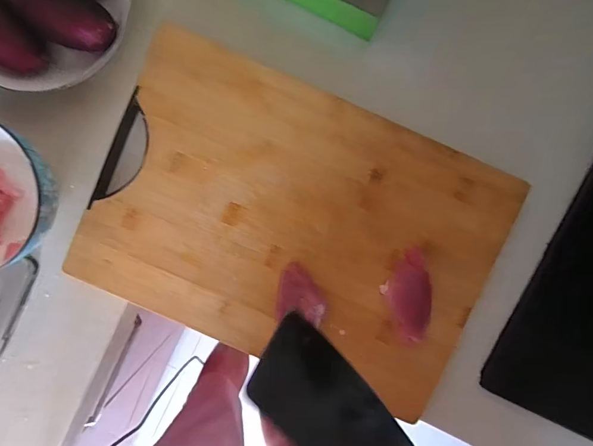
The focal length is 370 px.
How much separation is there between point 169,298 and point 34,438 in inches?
8.70

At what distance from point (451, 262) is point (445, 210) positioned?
5.1cm

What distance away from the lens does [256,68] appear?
33.7 cm

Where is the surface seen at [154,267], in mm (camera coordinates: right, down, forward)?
(-136, 43, 355)

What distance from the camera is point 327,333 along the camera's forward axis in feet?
1.193

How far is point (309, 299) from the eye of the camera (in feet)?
1.128

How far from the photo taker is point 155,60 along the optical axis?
0.338 meters

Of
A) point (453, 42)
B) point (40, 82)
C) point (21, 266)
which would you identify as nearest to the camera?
point (40, 82)

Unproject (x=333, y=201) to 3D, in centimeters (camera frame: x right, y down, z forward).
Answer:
(3.5, -2.1, 35.6)

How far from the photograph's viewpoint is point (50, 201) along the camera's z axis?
32.0 cm

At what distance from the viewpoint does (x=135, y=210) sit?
1.161ft

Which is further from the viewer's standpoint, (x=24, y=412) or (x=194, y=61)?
(x=24, y=412)

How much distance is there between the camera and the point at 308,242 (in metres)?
0.358

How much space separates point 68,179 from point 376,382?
0.376 metres

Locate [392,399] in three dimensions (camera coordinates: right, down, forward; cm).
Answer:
(9.8, 18.0, 37.8)

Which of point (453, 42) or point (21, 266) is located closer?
point (21, 266)

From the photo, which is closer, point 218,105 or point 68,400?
point 218,105

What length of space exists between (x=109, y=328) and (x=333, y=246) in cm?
24.3

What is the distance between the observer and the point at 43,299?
1.241ft

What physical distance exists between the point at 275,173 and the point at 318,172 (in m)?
0.041

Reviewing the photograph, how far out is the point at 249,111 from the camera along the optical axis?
13.49 inches

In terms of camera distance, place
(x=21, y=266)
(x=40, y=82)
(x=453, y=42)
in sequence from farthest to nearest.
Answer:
(x=453, y=42) → (x=21, y=266) → (x=40, y=82)

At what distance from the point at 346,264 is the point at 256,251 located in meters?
0.088
